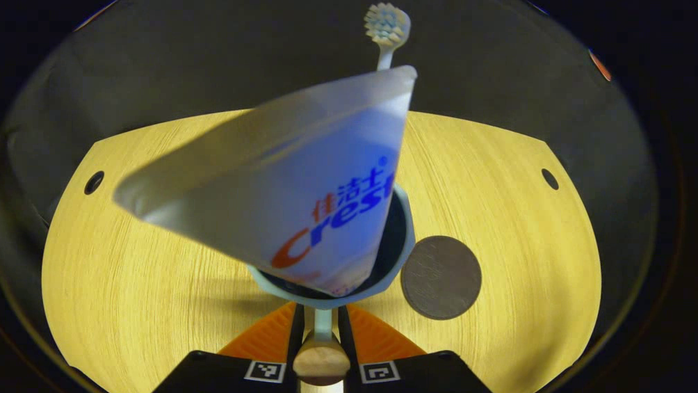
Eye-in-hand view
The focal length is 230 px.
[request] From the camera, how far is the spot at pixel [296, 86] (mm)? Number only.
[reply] 286
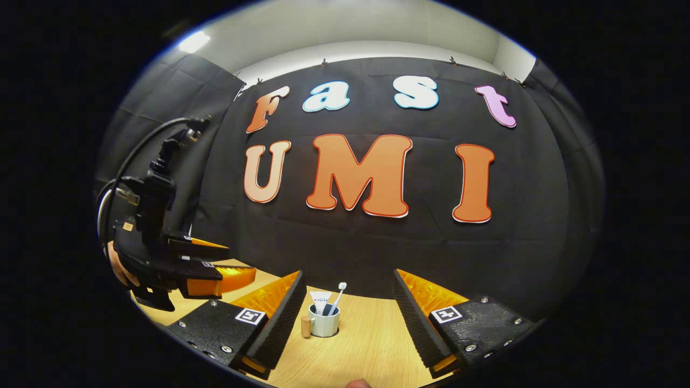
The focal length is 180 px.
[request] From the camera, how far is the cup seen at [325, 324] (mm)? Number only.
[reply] 292
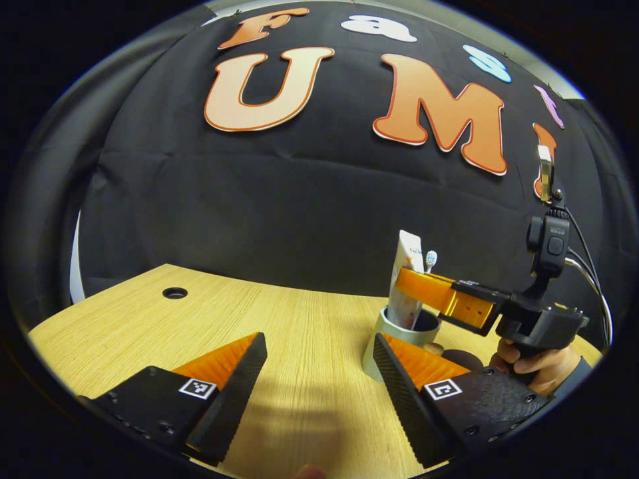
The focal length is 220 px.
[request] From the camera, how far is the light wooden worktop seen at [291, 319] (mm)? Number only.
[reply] 159
